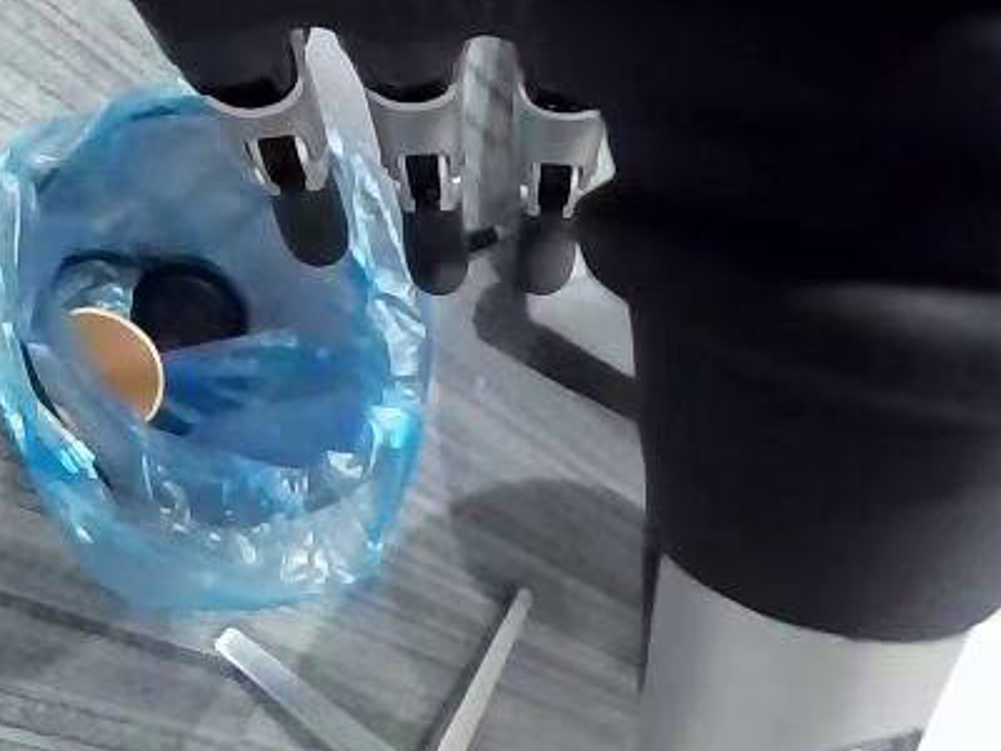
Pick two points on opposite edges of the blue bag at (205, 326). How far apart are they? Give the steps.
Physical size: about 25.6 cm
Edge pixels: (92, 118), (345, 585)
Size in the image = sqrt((345 - 92)^2 + (585 - 118)^2) = 531 px
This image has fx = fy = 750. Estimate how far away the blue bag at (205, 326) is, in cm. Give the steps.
Depth = focal length * physical size / size in the image = 750 * 25.6 / 531 = 36.2 cm
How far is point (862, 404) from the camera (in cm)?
6.0
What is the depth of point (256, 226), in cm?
52.8
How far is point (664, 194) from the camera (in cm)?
6.5
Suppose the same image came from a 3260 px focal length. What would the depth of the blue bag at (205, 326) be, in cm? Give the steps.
Depth = focal length * physical size / size in the image = 3260 * 25.6 / 531 = 157.2 cm
